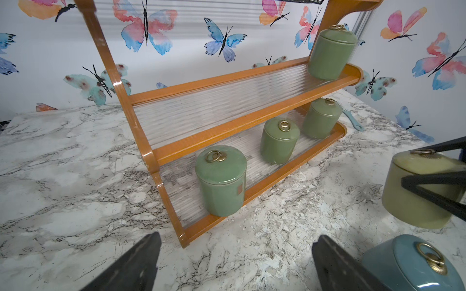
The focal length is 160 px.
Query: What up/down adjustment of the end effector, in its own frame, centers it on the sage canister at (x=335, y=43)? (Unit: centimeters) Use a full sentence.
Result: The vertical component of the sage canister at (x=335, y=43)'s offset from the gripper axis, in the wrist image, is 11.5 cm up.
Query: How far should the hand move laterally to line up with the green canister at (x=220, y=163)? (Unit: centimeters) Use a full sentence.
Result: Compared with the fingertips, the green canister at (x=220, y=163) sits off to the side by 2.1 cm left.
Query: After going 19 cm forward, am I still short of the green canister at (x=220, y=163)? Return a boolean.
Result: False
Query: The sage canister at (x=335, y=43) sideways from the fingers: how far? (Unit: centimeters) Use a full sentence.
Result: With respect to the gripper tips, the lateral displacement of the sage canister at (x=335, y=43) is 19.2 cm right.
